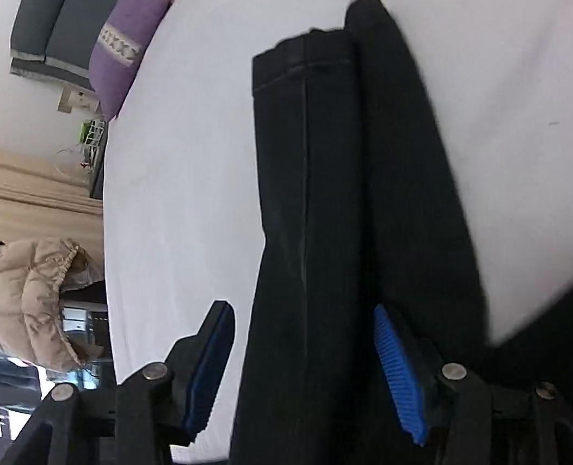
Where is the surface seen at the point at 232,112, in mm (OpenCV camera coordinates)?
(-46, -98, 263)

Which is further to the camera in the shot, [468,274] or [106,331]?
[106,331]

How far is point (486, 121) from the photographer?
101 mm

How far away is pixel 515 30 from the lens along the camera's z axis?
0.296 feet

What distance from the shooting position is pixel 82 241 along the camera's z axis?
1444mm

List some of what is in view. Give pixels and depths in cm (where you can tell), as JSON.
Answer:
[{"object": "folded pant legs", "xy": [316, 181]}, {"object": "purple cushion", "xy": [125, 45], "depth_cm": 80.4}, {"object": "beige quilted jacket", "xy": [17, 301], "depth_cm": 97.4}]

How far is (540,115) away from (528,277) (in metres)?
0.06

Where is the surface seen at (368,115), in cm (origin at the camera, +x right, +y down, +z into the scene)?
(3.4, -4.9, 13.1)

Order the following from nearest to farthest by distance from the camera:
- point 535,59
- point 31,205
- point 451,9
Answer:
point 535,59 → point 451,9 → point 31,205

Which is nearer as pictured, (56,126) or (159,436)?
(159,436)

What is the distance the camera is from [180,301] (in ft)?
0.93

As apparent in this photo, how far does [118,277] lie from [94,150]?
1447 mm

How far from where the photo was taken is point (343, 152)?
0.414 feet

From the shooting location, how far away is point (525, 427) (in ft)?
0.17

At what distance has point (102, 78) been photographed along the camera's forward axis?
88.1 cm

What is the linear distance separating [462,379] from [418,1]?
0.16 m

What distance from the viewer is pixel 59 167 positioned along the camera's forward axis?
1744mm

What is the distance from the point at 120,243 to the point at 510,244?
1.863 feet
